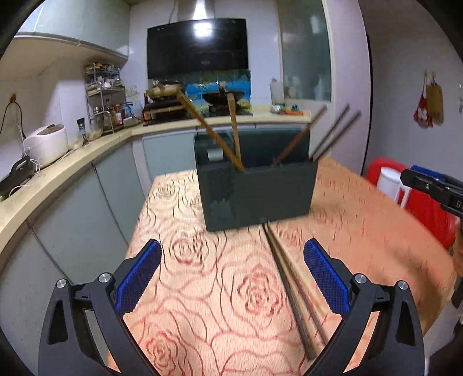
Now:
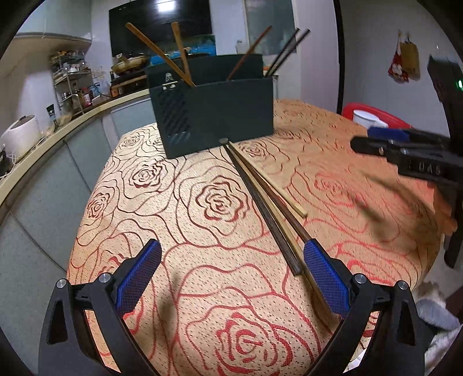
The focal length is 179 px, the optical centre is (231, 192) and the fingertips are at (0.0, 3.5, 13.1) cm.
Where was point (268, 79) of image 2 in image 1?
[314, 165]
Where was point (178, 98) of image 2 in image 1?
[226, 179]
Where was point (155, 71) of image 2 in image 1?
[203, 146]
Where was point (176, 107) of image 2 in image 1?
[224, 187]
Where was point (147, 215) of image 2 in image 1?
[192, 297]
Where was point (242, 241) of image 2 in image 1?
[274, 334]
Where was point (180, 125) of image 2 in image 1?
[224, 202]
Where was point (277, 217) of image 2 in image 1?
[304, 315]
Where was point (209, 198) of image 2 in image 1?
[250, 290]
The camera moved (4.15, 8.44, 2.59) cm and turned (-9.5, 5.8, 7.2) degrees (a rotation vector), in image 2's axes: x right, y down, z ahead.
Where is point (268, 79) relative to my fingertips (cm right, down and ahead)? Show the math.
In image 1: (314, 165)
Lens distortion: too large to triangulate
Depth by eye ≈ 25.7 cm
Right of the camera ≈ 6.4 cm
Down from the camera ≈ -19.4 cm
Offset = (right, down, depth) - fingertips = (6.4, -19.4, 25.7) - (0.0, 3.5, 13.1) = (6.4, -22.9, 12.6) cm
Between the fingers? no
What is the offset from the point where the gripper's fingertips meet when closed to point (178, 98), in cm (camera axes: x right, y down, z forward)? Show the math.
In image 1: (226, 179)
Lens distortion: too large to triangulate
Depth by eye ≈ 23.5 cm
Right of the camera ≈ -8.0 cm
Down from the camera ≈ -14.1 cm
Offset = (right, down, depth) - fingertips = (-8.0, -14.1, 23.5) - (0.0, 3.5, 13.1) = (-8.0, -17.6, 10.4) cm
Between the fingers? no
